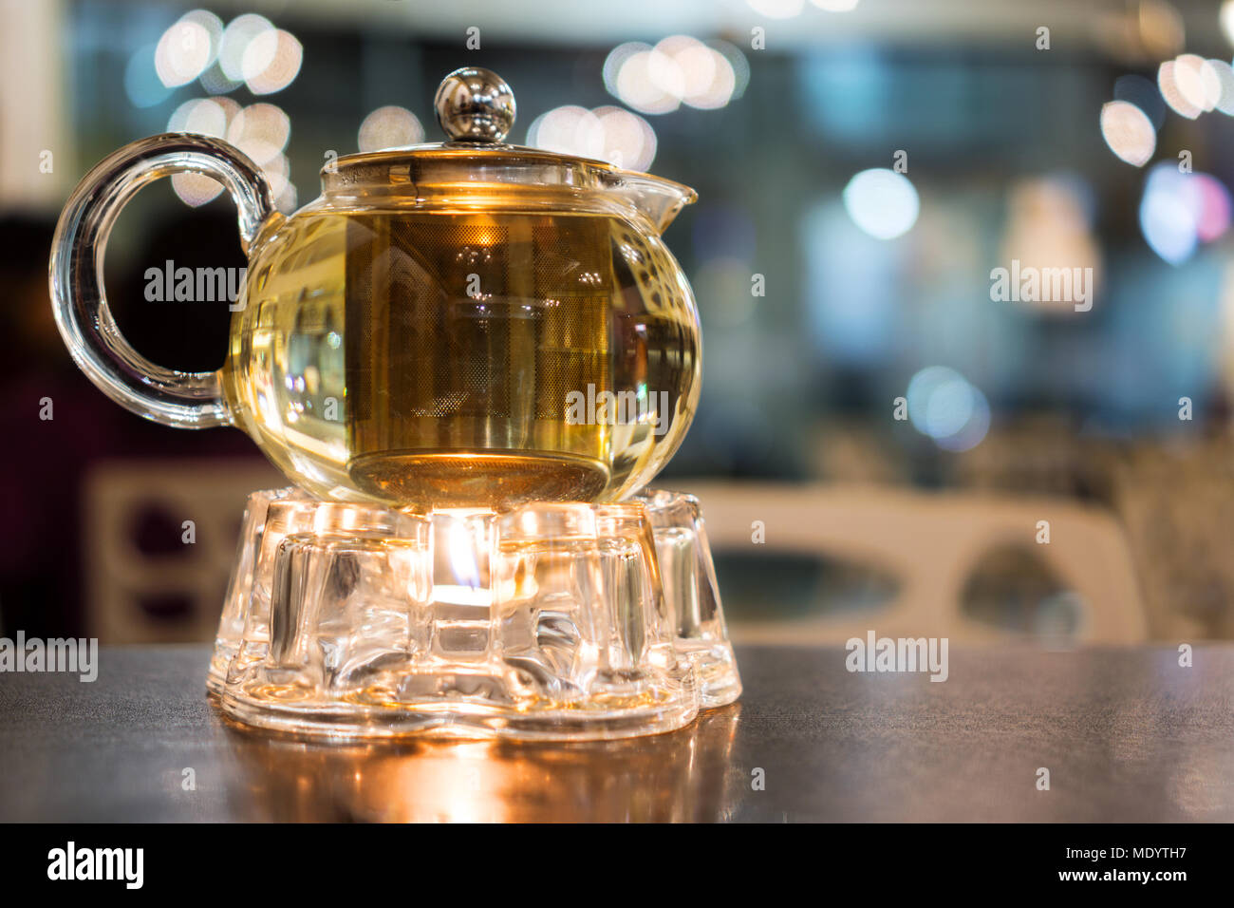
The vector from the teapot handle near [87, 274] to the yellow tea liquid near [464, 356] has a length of 0.108 meters.
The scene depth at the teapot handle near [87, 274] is 0.537 meters.
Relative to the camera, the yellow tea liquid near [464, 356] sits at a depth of 0.505 meters.
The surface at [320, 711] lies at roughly 0.489 meters from the camera.
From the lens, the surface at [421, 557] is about 0.498 meters away.
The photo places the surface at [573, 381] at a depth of 0.513 meters.
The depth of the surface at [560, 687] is 0.494 meters.
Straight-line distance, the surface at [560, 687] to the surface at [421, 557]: 0.046 meters.
